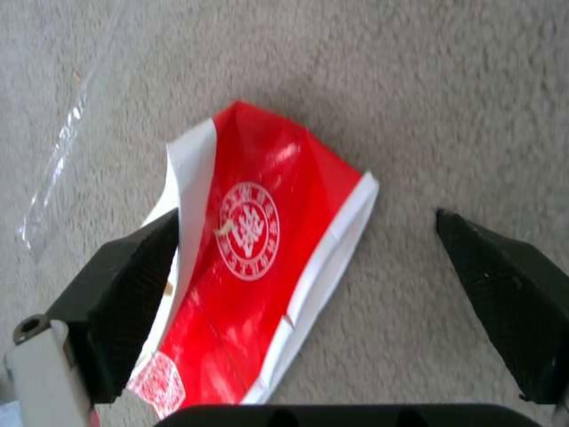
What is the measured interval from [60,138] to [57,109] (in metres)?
0.01

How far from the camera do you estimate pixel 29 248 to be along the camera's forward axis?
216 mm

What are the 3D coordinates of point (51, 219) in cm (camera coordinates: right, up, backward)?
(-16.9, -0.3, -20.6)

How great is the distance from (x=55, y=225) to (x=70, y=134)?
0.05 meters

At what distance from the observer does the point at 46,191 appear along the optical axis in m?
0.20

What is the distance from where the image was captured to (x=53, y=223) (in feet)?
0.68

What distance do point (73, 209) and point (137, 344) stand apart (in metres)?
0.15

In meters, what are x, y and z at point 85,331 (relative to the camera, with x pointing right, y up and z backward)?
(-0.049, -0.021, -0.070)

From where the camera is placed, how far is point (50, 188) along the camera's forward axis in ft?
0.67

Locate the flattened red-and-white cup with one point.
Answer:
[255,249]

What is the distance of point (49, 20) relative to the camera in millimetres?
194

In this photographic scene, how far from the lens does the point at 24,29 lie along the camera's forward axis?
20.4 centimetres

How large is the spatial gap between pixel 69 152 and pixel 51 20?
67 millimetres

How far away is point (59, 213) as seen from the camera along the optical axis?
20.3 cm

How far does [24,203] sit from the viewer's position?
21.4cm
